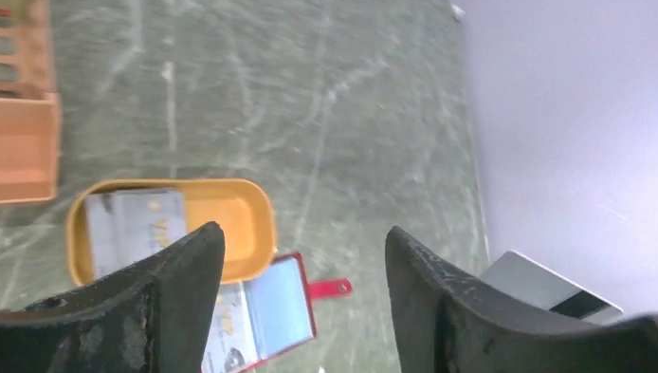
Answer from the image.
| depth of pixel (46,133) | 0.31 metres |
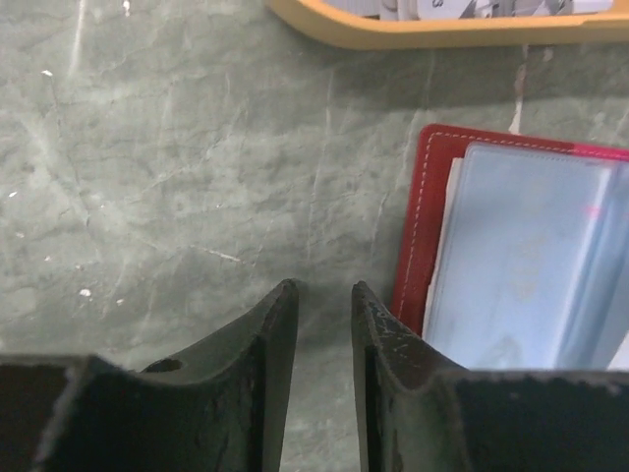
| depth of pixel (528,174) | 0.14 metres |
